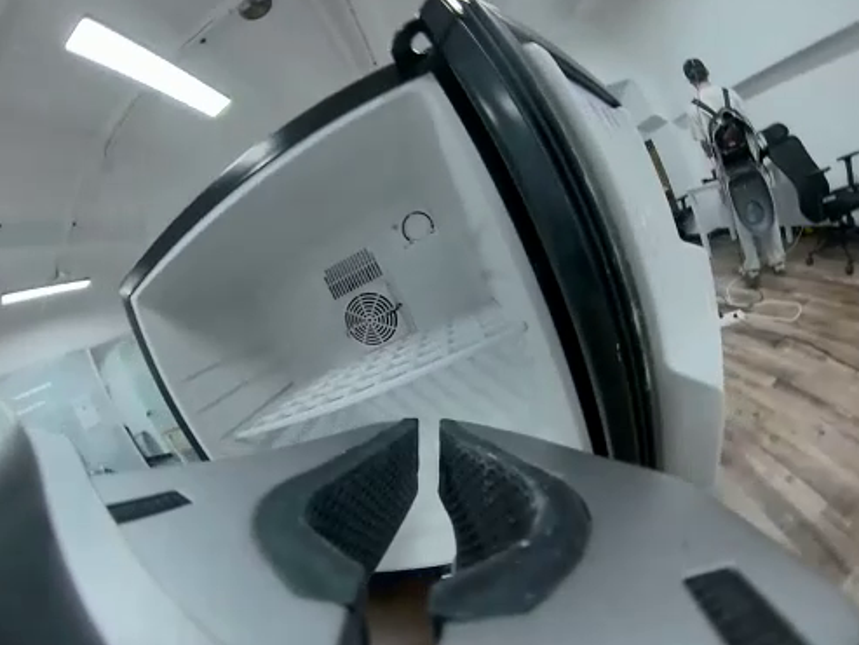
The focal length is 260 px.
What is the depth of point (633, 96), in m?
2.211
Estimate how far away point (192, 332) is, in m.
0.254
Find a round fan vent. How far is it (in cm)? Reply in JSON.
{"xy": [372, 318], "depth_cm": 38.0}
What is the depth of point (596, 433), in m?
0.171
